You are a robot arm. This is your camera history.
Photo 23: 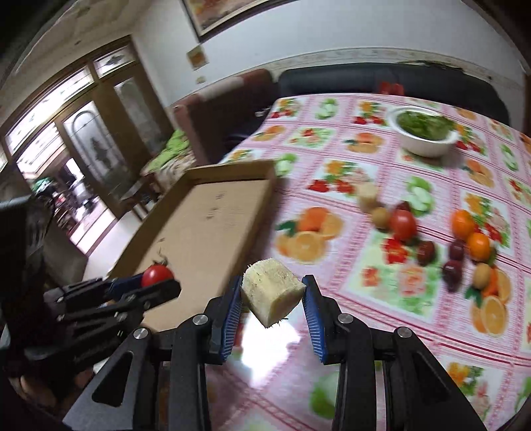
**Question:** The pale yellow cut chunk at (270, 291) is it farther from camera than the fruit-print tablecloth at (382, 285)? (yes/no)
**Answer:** No.

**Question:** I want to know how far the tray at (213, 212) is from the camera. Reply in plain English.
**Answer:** 32.3 centimetres or so.

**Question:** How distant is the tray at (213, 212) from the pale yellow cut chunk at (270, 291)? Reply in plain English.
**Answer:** About 24.7 centimetres.

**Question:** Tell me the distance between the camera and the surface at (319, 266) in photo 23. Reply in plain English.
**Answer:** The surface at (319, 266) in photo 23 sits about 21.4 centimetres away.

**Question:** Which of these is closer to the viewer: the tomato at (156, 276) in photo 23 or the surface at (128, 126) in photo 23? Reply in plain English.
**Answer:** The tomato at (156, 276) in photo 23 sits closer.

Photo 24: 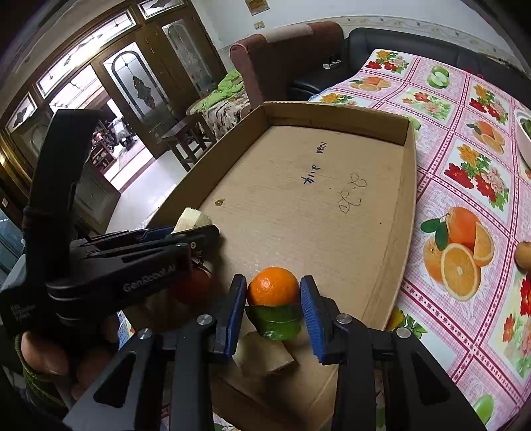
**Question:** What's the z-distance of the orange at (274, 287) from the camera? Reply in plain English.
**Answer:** About 11.0 centimetres.

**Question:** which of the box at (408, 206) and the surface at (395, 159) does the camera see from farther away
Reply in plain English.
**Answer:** The surface at (395, 159), it's more distant.

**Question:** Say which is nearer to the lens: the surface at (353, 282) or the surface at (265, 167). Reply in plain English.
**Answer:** The surface at (353, 282), it seems.

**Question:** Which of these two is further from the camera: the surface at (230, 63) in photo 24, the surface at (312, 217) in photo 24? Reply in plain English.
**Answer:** The surface at (230, 63) in photo 24 is further away.

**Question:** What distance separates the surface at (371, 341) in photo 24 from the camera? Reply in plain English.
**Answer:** Roughly 6.1 centimetres from the viewpoint.

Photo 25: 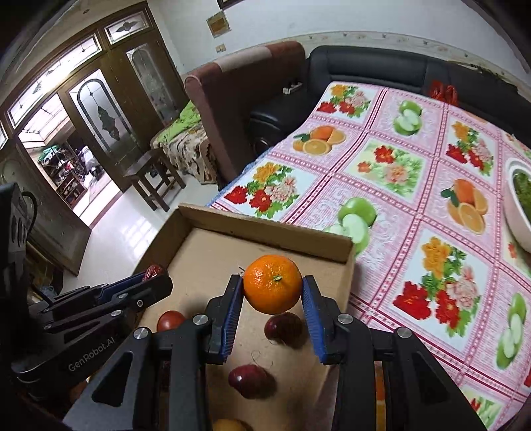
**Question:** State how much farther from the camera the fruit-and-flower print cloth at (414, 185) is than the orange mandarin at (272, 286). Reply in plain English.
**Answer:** It's 9.8 centimetres deeper.

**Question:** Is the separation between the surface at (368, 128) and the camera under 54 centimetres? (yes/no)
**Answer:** Yes.

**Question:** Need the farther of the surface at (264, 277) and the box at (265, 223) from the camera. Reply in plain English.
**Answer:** That would be the box at (265, 223).

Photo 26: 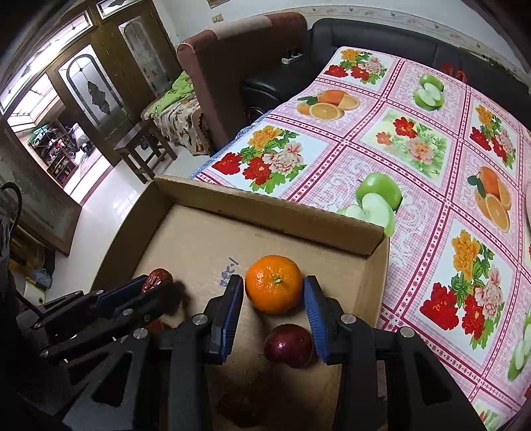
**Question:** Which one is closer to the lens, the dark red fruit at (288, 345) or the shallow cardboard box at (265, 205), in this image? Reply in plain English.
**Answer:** The dark red fruit.

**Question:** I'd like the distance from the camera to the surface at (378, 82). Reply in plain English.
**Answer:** That's 21.3 centimetres.

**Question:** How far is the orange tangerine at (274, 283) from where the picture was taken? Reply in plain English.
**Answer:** Roughly 11.0 centimetres.

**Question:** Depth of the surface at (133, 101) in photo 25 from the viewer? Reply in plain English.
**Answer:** Maybe 186.1 centimetres.

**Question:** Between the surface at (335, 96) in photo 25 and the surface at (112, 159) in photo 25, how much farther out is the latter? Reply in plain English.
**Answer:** It's 169.5 centimetres deeper.

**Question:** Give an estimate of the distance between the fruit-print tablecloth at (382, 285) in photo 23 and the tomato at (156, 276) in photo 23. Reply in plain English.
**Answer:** I get 21.2 centimetres.

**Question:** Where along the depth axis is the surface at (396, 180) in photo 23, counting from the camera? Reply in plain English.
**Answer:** Depth: 26.0 centimetres.

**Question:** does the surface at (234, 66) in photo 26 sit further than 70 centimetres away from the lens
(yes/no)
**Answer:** Yes.

